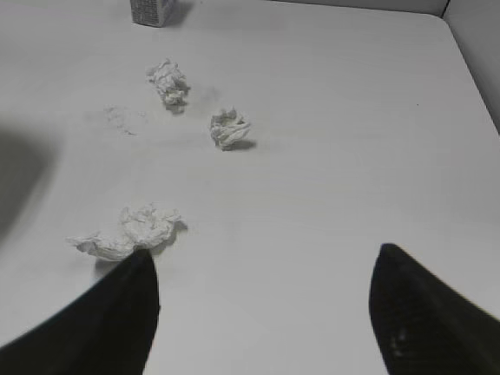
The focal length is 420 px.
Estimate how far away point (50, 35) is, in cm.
52.9
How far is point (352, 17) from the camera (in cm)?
61.7
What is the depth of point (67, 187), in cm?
38.5
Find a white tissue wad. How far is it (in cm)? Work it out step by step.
Pixel: (145, 227)
Edges: (80, 250), (177, 213)
Apparent size = √((177 − 80)² + (250 − 213)²) = 104 px
Physical size ≈ 8.4 cm
Depth = focal length × physical size ÷ apparent size = 420 × 8.4 ÷ 104 = 33.9 cm
